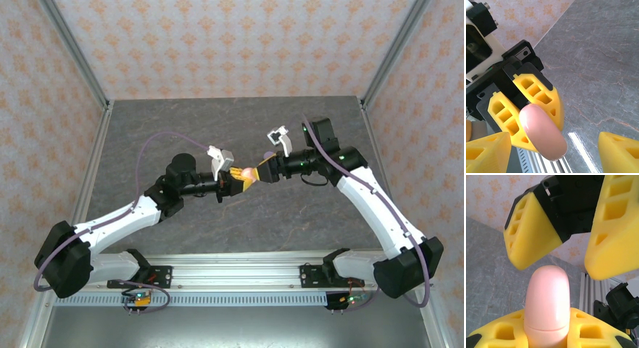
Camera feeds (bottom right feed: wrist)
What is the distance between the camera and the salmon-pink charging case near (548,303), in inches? 2.4 inches
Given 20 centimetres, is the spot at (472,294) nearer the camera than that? Nope
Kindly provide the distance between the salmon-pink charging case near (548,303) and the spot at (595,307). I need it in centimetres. 48.6 centimetres
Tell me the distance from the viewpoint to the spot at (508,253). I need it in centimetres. 11.3 centimetres
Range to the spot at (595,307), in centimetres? 50.8 centimetres
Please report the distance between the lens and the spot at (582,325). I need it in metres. 0.070 metres
